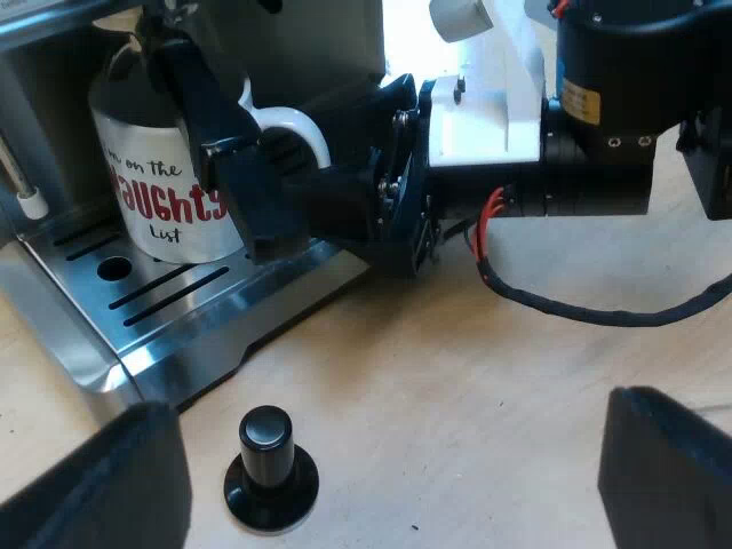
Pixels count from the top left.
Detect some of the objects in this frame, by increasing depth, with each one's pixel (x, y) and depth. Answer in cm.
1. black coffee tamper: [271, 486], 34.8 cm
2. white mug: [166, 212], 36.6 cm
3. silver espresso machine: [128, 326], 36.8 cm

